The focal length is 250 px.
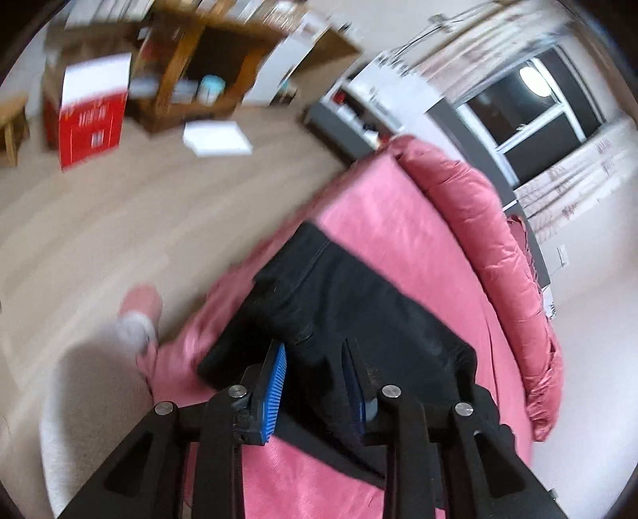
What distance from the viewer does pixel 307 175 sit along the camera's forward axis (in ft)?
4.05

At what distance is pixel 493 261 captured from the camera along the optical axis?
637mm

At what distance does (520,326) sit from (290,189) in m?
1.15

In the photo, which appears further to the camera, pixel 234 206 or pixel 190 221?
pixel 234 206

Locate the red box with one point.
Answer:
(90, 119)

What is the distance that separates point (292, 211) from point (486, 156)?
1.52 metres

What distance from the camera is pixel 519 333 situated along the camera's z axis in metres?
0.68

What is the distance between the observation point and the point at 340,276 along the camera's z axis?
0.748ft

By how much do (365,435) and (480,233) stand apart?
774 millimetres

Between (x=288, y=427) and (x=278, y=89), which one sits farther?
(x=278, y=89)

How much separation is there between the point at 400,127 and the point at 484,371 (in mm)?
1636

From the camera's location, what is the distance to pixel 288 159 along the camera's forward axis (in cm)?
119.9

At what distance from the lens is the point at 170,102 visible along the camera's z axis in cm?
62.7

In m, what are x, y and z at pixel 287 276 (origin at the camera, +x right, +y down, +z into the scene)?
(-0.021, -0.002, 0.192)

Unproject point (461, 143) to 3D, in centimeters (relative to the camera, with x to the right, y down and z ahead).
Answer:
(107.9, -97.7, 134.6)

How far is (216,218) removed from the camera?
78.2 centimetres

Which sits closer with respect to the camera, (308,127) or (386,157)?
(386,157)

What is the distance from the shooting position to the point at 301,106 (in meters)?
1.70
